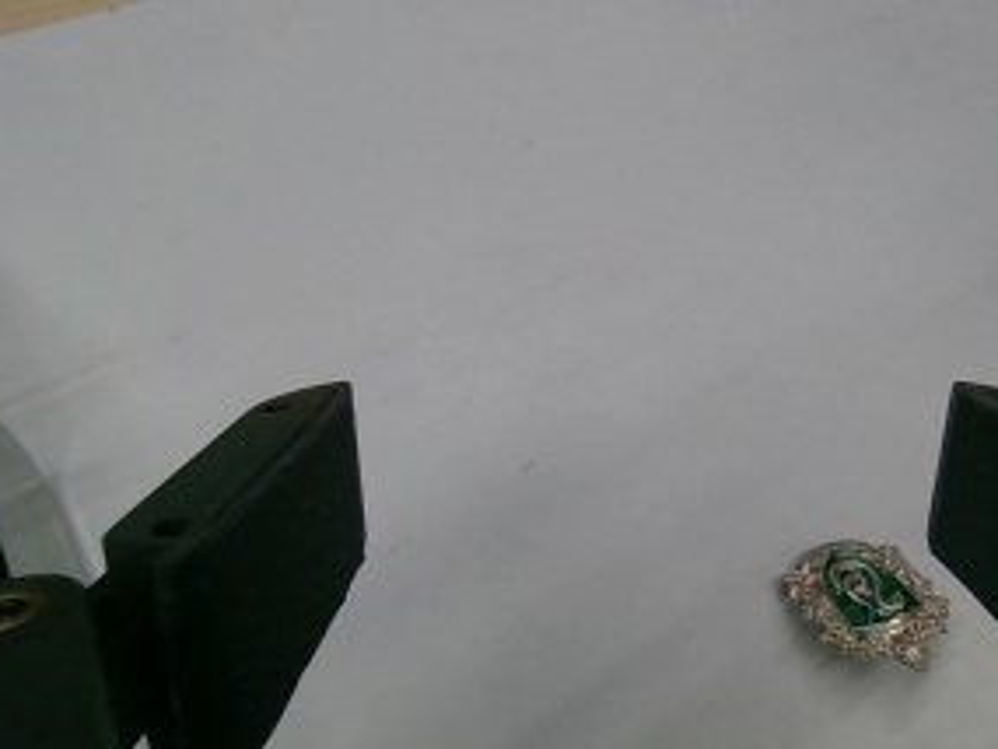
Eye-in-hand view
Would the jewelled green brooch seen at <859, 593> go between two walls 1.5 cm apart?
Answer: No.
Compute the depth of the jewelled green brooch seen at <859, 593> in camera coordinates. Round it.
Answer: Roughly 18 cm.
